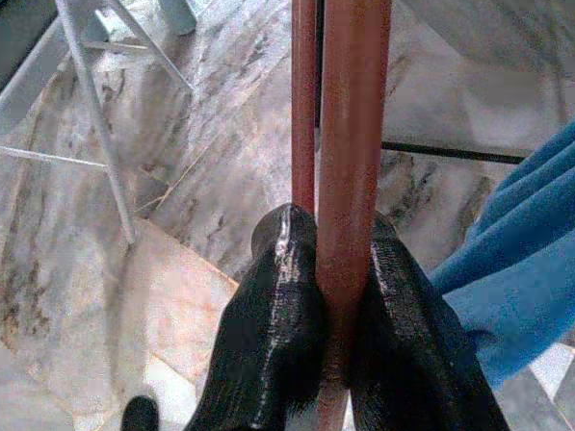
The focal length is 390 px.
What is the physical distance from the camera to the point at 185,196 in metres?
0.869

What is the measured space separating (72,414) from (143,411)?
148mm

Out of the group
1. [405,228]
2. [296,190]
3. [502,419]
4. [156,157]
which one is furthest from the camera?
[156,157]

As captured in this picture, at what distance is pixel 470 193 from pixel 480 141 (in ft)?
0.419

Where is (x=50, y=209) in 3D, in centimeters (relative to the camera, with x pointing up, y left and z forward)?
(1.5, 54.5, 89.7)

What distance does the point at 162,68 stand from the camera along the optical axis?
99.2cm

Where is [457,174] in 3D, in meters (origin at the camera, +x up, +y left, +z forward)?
(0.087, -0.360, 0.818)

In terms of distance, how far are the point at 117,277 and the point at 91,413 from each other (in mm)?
257

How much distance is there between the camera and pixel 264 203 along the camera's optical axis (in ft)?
2.763

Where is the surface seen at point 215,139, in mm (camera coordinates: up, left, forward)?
(179, 167, 908)

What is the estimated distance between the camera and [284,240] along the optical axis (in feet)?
0.229

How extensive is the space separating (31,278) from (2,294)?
0.068m

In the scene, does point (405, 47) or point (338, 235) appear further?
point (405, 47)

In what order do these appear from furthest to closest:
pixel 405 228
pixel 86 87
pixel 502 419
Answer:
pixel 405 228 > pixel 86 87 > pixel 502 419

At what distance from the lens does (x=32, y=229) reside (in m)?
0.886

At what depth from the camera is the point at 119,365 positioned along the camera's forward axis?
0.768 m

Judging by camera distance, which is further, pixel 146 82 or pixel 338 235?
pixel 146 82

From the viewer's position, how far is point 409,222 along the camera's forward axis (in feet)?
2.608

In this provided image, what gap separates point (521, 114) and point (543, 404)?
58.0cm

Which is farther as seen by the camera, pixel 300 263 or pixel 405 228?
pixel 405 228

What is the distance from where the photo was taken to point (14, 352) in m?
0.802

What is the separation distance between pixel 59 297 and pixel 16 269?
12.8cm

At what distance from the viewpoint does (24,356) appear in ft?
2.614
